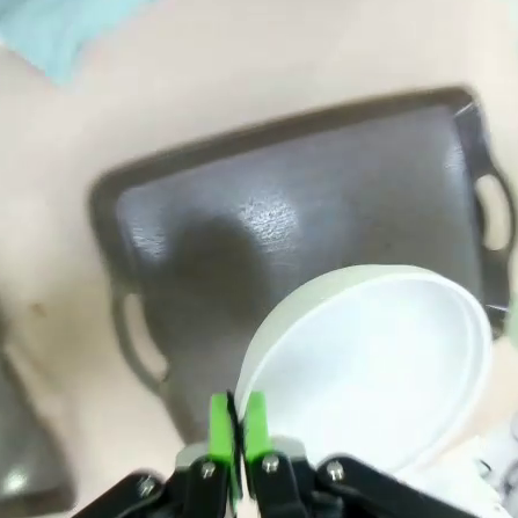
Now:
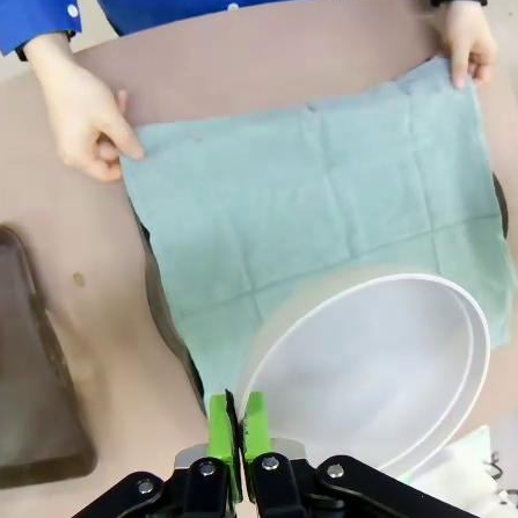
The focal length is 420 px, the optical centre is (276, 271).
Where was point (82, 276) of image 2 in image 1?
[44, 306]
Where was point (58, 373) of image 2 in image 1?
[26, 410]
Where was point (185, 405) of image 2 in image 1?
[166, 438]
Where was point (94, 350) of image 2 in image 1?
[62, 385]
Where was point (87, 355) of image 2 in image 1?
[55, 390]
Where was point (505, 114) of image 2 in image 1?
[517, 108]
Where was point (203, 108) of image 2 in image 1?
[175, 103]
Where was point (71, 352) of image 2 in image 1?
[37, 388]
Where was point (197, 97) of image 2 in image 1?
[168, 91]
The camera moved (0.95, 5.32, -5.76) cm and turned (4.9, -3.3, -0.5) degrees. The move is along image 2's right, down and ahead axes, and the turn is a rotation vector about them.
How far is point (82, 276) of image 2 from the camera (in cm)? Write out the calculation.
In image 1: (44, 306)
Lens distortion: too large to triangulate
Estimated depth ≈ 40.5 cm
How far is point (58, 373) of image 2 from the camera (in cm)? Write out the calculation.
In image 1: (26, 410)
Lens distortion: too large to triangulate
Estimated depth ≈ 40.7 cm
